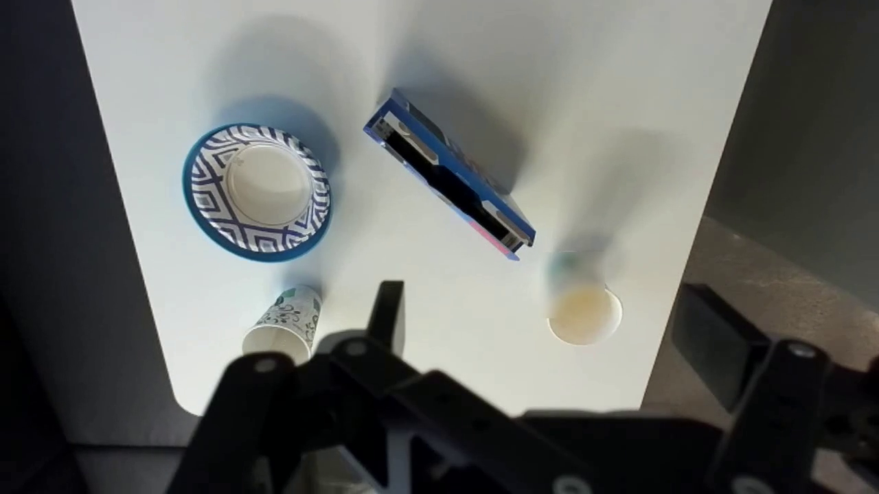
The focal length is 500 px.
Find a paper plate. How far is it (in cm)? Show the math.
Pixel: (255, 175)
Endpoints: (184, 192), (329, 192)
Apparent size = 329 - 184 = 145 px
True size ≈ 16.6 cm
Distance = focal length · true size / apparent size = 500 · 16.6 / 145 = 57.2 cm
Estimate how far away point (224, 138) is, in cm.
54.7
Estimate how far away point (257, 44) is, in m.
0.572
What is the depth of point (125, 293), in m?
1.045
